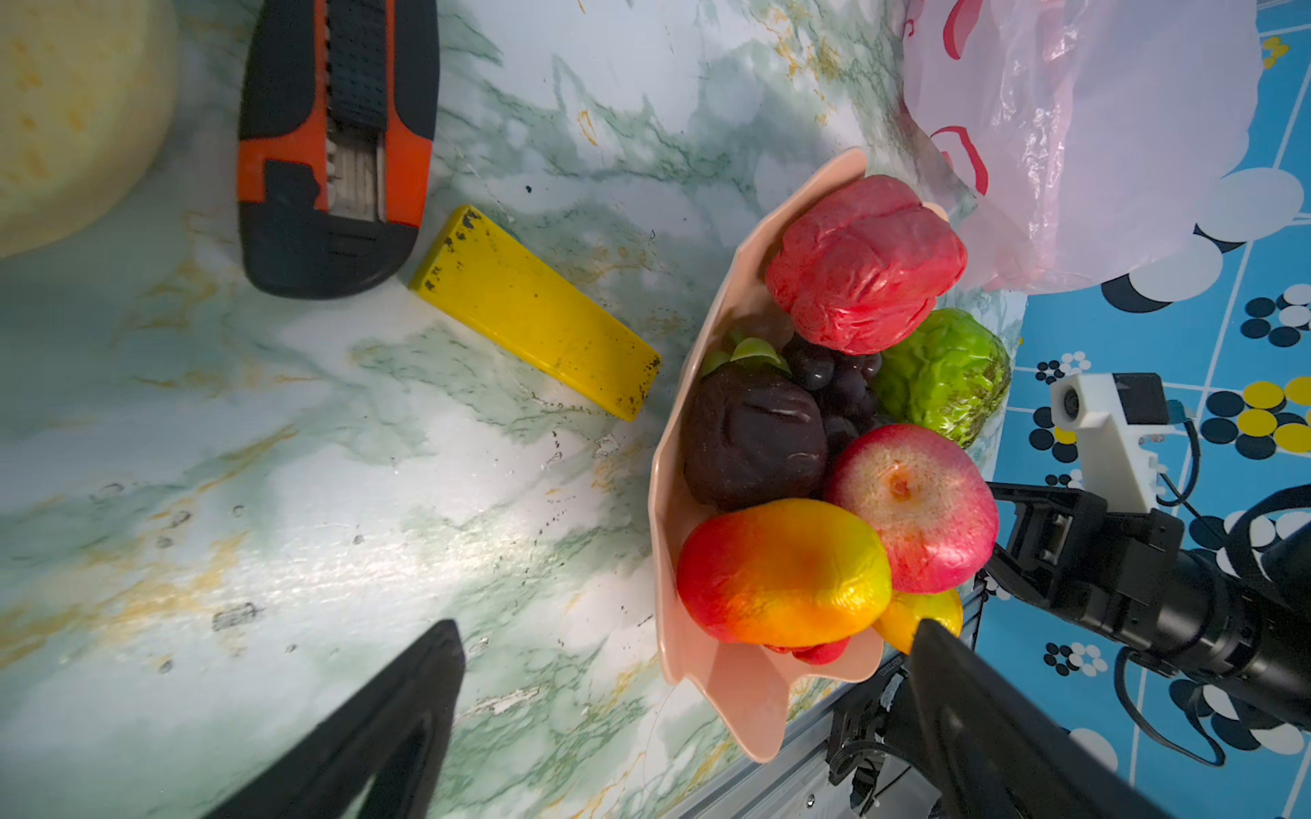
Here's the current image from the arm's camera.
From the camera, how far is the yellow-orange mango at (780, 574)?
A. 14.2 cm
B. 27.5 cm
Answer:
A.
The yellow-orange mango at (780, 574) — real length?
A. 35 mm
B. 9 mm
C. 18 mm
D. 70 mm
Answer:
D.
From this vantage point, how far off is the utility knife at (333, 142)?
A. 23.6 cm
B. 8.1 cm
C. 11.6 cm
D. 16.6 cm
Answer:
C.
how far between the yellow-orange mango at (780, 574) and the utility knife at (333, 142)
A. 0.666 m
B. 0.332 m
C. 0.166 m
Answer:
C.
